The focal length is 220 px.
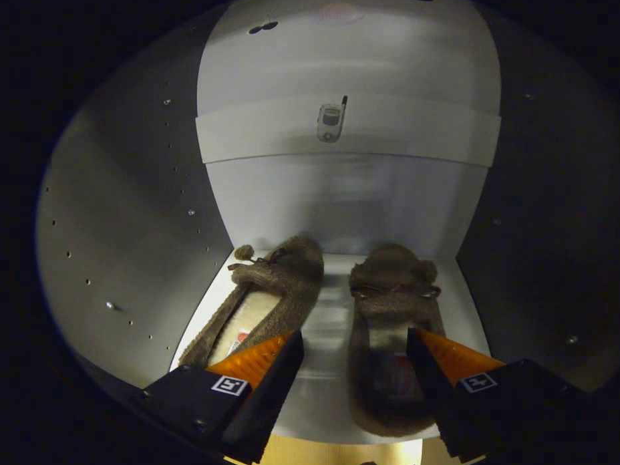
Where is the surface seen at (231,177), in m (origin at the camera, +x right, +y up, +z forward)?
(-0.101, 0.078, 0.256)

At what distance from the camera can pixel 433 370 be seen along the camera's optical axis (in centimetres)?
7.2

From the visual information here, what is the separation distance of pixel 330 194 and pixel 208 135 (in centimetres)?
17.5

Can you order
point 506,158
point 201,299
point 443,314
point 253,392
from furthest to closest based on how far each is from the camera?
point 201,299
point 443,314
point 506,158
point 253,392

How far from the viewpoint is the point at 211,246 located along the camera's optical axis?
0.285 m

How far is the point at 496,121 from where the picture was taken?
0.134 m

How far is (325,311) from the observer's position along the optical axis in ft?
0.739

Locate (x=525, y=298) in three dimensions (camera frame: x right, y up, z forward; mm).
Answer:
(175, -64, 107)

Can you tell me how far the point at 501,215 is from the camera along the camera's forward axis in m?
0.156

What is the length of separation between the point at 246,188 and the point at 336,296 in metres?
0.184

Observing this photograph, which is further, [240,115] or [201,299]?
[201,299]

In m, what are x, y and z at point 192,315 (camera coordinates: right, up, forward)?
(-0.155, -0.114, 0.231)

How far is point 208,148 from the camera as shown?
0.233m

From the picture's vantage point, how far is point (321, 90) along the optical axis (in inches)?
6.71

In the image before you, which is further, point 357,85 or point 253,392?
point 357,85

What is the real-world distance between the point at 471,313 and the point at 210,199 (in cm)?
36.7

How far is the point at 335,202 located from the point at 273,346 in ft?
0.615

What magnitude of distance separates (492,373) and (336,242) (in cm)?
25.4

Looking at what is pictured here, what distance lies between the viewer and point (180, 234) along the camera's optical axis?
22.5cm

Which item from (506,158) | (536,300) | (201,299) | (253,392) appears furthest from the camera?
(201,299)

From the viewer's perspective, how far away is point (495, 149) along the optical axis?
0.154m

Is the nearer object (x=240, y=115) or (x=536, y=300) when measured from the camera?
(x=536, y=300)

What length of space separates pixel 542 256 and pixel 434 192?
0.143m
